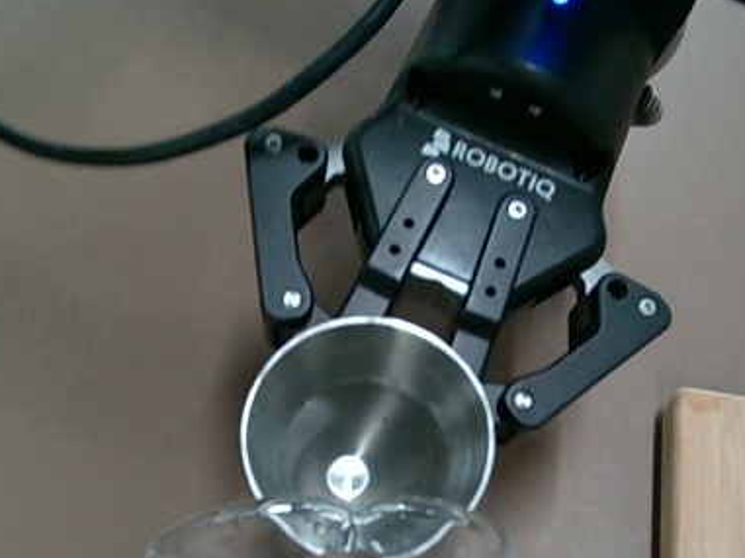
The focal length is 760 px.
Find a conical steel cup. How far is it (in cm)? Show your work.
Pixel: (366, 433)
Edge pixels: (243, 412), (489, 412)
Size in pixels = 489 − 243 = 246 px
Real size ≈ 5.8 cm
Distance from the camera = focal length × real size / size in pixels = 760 × 5.8 / 246 = 17.9 cm
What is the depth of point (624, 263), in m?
0.331
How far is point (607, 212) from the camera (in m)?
0.343
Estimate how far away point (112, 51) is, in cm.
37.9
